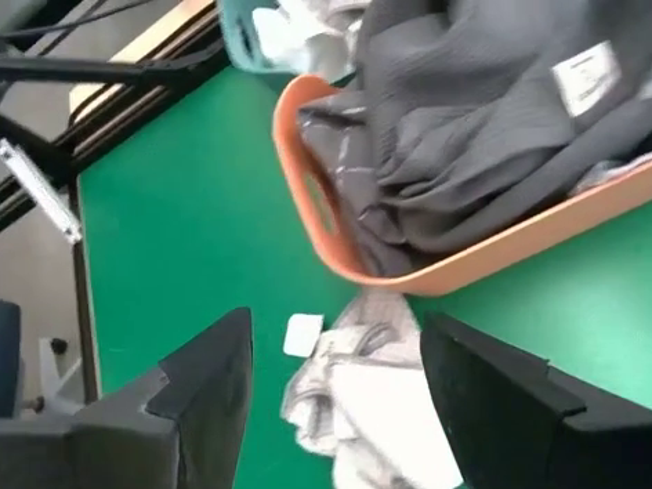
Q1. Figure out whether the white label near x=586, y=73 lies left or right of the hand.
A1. right

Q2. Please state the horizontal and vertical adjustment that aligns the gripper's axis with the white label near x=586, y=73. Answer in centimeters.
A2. right by 13.3 / up by 6.1

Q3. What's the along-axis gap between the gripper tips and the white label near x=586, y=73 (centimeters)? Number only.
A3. 14.0

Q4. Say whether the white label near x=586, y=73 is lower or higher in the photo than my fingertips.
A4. higher

